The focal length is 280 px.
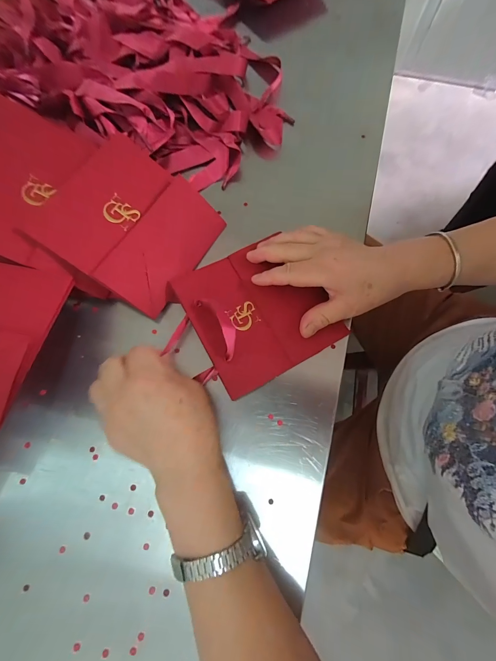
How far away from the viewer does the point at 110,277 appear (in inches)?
10.41

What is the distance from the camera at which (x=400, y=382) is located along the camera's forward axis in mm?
392

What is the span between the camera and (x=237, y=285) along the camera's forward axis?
29.6cm

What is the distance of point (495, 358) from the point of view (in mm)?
256

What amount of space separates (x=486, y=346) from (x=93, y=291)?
0.40 meters

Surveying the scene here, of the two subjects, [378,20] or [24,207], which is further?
[378,20]

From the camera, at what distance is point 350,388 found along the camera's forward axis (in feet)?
3.35

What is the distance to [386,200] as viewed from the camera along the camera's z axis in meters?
1.27

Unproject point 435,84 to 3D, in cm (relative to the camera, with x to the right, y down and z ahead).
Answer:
(109.2, -143.1, 159.9)

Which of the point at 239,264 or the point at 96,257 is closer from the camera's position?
the point at 96,257

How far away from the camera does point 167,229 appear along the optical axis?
28.9 centimetres

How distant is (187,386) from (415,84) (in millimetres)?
2238

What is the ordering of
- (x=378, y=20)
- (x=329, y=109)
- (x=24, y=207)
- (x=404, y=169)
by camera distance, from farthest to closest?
1. (x=404, y=169)
2. (x=329, y=109)
3. (x=378, y=20)
4. (x=24, y=207)

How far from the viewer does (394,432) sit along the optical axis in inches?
14.56

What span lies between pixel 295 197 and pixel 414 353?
0.48 metres

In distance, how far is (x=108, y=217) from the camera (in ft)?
0.90

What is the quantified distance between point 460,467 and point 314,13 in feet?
2.39

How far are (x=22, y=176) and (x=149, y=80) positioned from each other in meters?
0.19

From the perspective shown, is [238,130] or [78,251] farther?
[238,130]

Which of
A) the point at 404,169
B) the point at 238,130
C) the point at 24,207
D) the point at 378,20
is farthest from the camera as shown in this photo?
the point at 404,169

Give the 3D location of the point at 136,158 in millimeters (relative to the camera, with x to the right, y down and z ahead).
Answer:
(-113, -174, 278)

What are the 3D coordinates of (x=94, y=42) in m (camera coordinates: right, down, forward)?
(-0.182, -0.342, 0.327)

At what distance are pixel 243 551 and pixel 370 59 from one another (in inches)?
31.73
